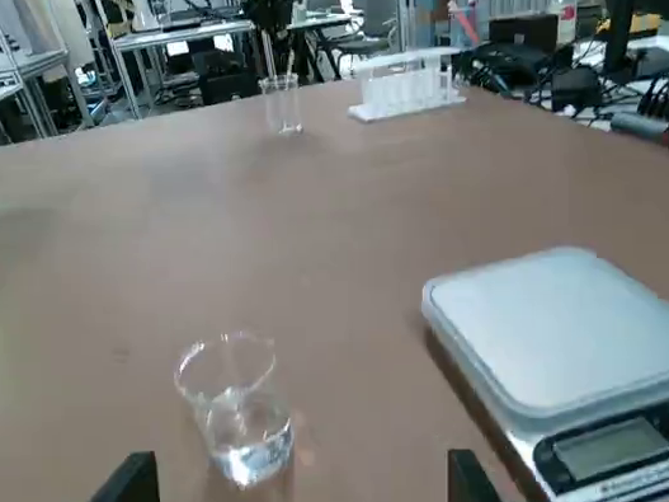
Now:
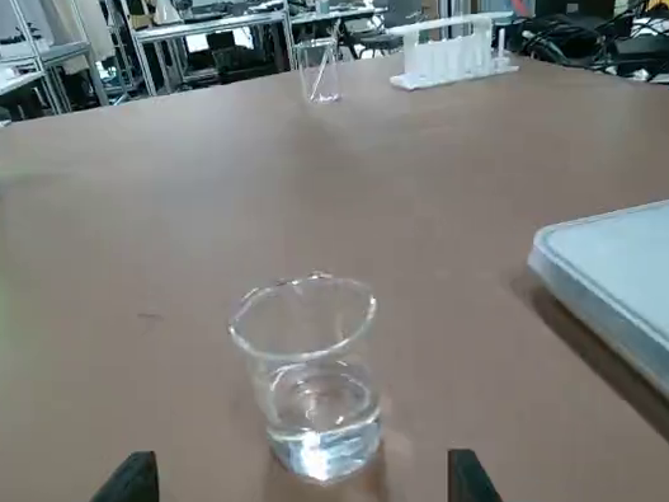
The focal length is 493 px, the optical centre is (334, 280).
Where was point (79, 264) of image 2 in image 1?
[63, 303]
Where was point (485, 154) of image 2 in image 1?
[419, 194]
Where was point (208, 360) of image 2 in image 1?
[169, 390]
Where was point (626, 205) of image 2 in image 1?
[520, 249]
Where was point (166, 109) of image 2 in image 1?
[142, 138]
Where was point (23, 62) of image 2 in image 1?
[1, 75]
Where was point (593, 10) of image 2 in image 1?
[536, 43]
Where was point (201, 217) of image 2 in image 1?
[169, 257]
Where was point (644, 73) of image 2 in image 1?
[571, 108]
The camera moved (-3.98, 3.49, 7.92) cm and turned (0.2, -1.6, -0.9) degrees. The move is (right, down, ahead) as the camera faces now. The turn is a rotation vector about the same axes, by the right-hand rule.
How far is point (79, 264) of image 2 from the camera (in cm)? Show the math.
In image 1: (63, 303)
Lens distortion: small
Without the rotation = (63, 303) rotated by (-0.2, 1.6, 0.9) degrees = (80, 300)
Shift in y = 300 - 264 = 36 px
Pixels from centre = 300 - 280 = 20 px
Depth = (focal length · move down - pixels from centre · move ahead) / shift = (493 · 3.49 - 20 · 7.92) / 36 = (1720.57 - 158.4) / 36 = 1562.17 / 36 = 43.4 cm
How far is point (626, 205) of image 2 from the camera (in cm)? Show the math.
In image 1: (520, 249)
Lens distortion: small
Without the rotation = (520, 249) rotated by (-0.2, 1.6, 0.9) degrees = (536, 253)
Shift in x = 536 - 626 = -90 px
Pixels from centre = 536 - 334 = 202 px
Depth = (focal length · move right - pixels from centre · move ahead) / shift = (493 · (-3.98) - 202 · 7.92) / (-90) = (-1962.14 - 1599.84) / (-90) = -3561.98 / (-90) = 39.6 cm
